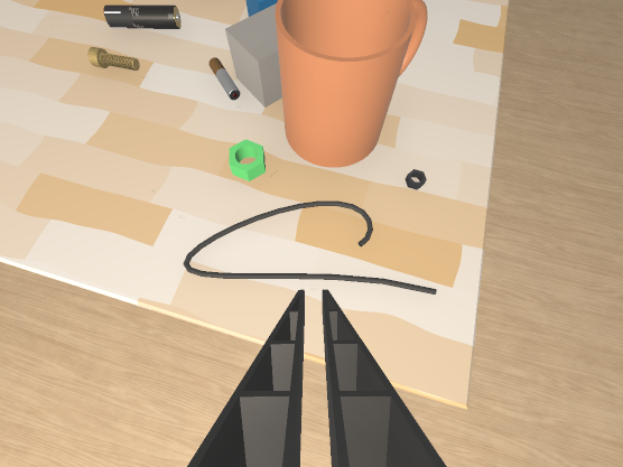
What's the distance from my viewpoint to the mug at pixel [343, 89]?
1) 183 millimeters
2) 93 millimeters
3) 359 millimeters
1
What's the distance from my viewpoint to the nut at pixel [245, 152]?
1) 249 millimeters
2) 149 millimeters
1
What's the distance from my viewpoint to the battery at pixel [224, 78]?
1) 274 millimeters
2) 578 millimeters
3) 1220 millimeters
1
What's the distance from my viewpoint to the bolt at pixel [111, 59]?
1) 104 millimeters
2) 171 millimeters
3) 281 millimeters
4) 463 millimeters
3
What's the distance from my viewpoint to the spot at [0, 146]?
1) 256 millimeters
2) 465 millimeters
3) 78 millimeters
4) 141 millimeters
1
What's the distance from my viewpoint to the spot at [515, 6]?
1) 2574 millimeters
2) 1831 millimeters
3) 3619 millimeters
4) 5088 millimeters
2
